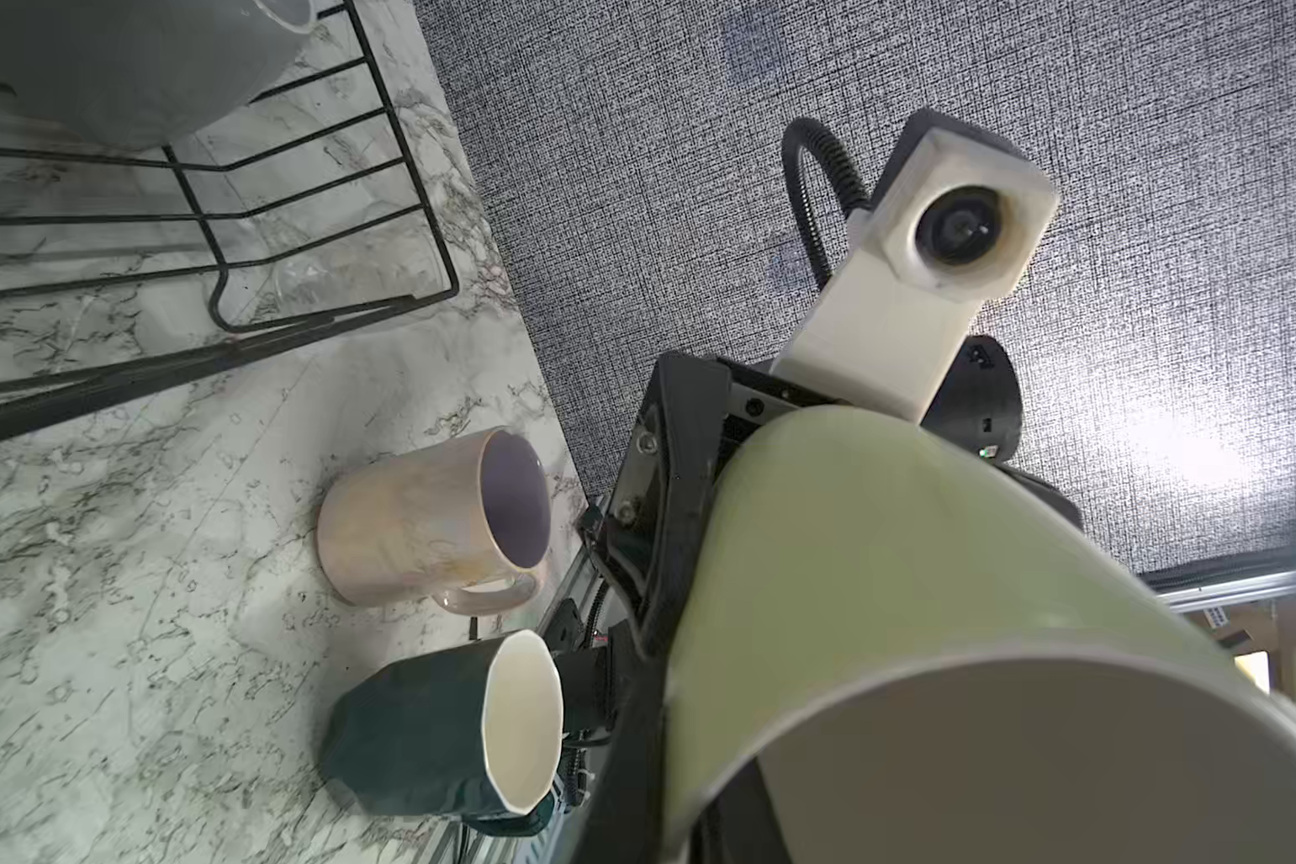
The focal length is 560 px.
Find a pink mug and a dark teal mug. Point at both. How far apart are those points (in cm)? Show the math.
Pink mug: pixel (415, 527), depth ~ 31.7 cm
Dark teal mug: pixel (431, 734), depth ~ 28.1 cm
Difference across the image ~ 9.1 cm
Depth difference = 31.7 - 28.1 = 3.6 cm
Distance = sqrt(difference across the image**2 + depth difference**2) = sqrt(9.1**2 + 3.6**2) = 9.8 cm
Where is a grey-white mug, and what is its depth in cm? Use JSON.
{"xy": [144, 4], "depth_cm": 22.0}
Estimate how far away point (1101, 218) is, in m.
0.641
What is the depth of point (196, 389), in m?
0.292
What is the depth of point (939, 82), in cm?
62.9
